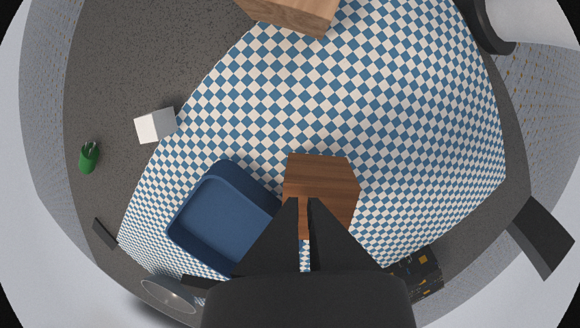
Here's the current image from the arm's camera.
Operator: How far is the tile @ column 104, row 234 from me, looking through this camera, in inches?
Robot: 11.1 in.
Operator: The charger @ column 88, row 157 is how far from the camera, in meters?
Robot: 0.172 m.
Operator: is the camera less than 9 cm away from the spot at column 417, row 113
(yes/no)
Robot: No.
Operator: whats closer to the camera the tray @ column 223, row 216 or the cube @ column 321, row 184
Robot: The cube.
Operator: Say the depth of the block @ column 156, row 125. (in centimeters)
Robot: 13.9 cm.
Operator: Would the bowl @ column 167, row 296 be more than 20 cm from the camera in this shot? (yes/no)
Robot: Yes.
